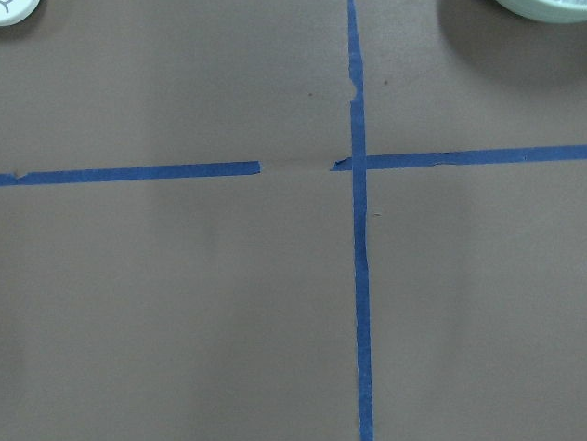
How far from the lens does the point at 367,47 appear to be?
1.022 feet

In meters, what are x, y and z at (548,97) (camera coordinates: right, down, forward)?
(0.177, -0.085, 0.297)

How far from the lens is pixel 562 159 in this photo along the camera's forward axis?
294 millimetres

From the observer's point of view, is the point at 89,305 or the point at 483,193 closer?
the point at 483,193

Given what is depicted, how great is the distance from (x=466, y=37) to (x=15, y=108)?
34.8cm

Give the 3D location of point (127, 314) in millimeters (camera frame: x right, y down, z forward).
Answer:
(-125, 71, 323)

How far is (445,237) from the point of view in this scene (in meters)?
0.301

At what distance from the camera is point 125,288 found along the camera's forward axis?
12.76 inches

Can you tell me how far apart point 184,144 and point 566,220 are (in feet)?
0.905

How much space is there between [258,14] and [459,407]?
1.037 feet

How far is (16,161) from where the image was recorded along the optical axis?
1.107 feet

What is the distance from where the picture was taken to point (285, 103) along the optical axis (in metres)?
0.316

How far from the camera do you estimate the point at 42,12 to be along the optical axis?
1.117 ft

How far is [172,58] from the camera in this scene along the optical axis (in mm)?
327

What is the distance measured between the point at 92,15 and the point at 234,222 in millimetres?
200

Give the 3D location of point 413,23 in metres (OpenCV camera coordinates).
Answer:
(0.087, -0.142, 0.309)

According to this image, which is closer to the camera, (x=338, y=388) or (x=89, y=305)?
(x=338, y=388)

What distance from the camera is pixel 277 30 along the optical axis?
31.9 centimetres

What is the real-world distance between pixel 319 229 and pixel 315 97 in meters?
0.097

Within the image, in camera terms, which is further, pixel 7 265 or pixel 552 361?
pixel 7 265

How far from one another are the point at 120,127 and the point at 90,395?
0.204 metres
